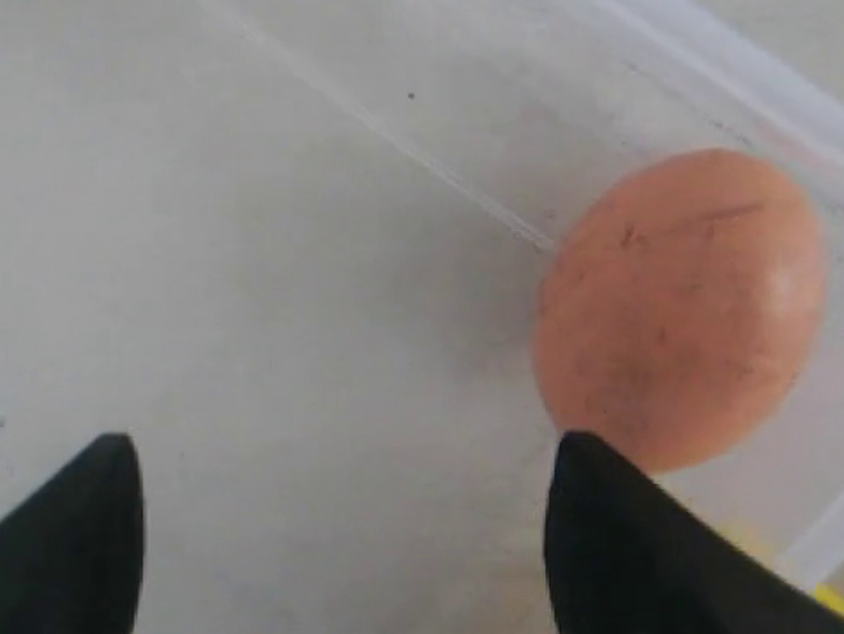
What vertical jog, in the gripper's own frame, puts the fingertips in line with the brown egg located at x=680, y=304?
up 0.02 meters
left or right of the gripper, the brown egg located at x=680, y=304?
right
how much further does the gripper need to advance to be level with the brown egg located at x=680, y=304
0.02 meters
